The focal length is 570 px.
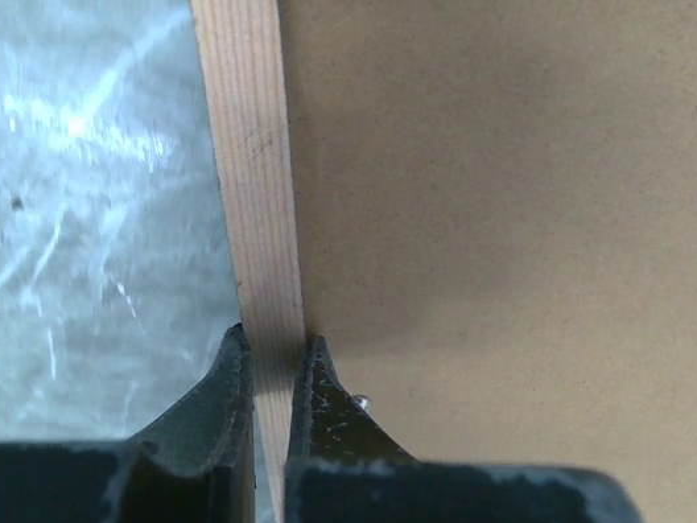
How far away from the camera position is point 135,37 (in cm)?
12.5

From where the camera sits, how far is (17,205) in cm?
14.2

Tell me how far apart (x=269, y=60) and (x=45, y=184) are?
75 millimetres

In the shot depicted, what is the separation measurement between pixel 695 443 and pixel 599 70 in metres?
0.149

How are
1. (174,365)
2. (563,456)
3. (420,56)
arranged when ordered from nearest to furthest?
(420,56) < (174,365) < (563,456)

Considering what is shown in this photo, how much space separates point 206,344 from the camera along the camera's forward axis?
175mm

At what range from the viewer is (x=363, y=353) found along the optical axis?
158 millimetres

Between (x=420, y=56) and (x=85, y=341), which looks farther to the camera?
(x=85, y=341)

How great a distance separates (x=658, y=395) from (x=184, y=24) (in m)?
0.177

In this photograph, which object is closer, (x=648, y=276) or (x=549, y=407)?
(x=648, y=276)

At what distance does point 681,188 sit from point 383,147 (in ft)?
0.246

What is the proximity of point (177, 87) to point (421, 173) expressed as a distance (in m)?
0.060

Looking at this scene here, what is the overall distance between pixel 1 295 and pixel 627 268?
172mm

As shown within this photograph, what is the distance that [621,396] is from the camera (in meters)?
0.184

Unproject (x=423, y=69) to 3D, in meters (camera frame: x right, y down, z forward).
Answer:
(0.015, -0.039, 0.118)

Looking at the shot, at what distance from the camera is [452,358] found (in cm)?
16.4

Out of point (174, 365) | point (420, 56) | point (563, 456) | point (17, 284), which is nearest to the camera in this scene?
point (420, 56)

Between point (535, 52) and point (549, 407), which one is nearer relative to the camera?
point (535, 52)

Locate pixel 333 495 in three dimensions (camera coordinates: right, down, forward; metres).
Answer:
(-0.001, 0.013, 0.032)

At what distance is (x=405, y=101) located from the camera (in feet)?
0.398

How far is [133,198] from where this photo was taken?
0.145 meters

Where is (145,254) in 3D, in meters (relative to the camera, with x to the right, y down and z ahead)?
(-0.056, -0.002, 0.155)

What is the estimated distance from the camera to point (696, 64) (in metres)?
0.126
